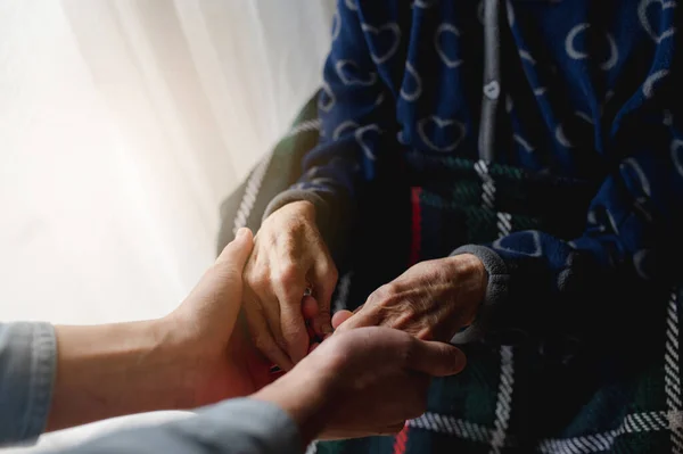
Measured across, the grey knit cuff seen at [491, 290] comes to 9.0cm.
